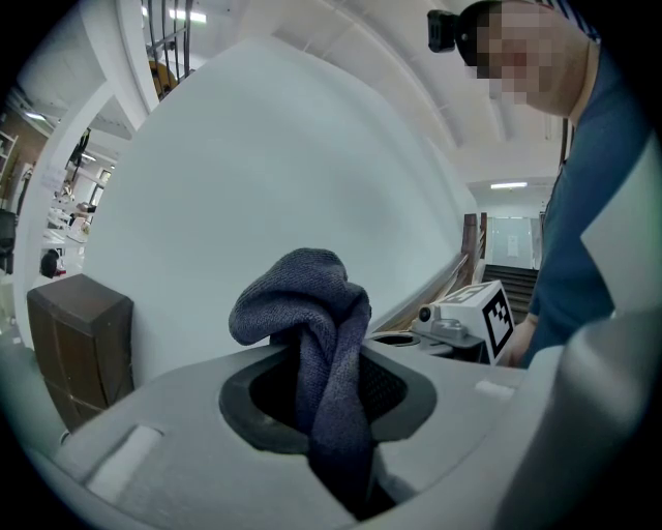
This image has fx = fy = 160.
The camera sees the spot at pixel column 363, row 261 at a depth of 488 millimeters.
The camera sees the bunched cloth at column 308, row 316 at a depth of 86 millimeters.
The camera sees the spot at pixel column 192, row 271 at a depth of 231 millimeters.
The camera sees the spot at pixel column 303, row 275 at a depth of 90 millimeters.
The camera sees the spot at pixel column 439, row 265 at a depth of 939 millimeters.
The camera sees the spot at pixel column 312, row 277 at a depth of 90 millimeters.
